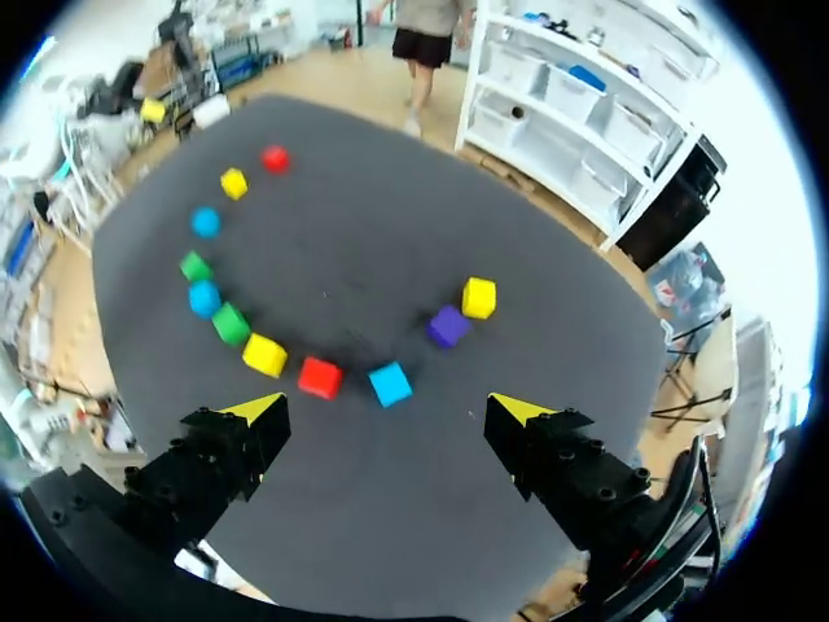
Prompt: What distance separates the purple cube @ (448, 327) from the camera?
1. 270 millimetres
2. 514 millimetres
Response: 1

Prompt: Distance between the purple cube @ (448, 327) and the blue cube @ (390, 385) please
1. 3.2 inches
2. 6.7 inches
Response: 1

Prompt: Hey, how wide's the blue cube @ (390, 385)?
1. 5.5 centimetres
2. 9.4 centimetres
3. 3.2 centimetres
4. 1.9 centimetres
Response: 3

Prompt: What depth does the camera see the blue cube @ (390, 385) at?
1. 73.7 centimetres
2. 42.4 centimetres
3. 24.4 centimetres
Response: 3

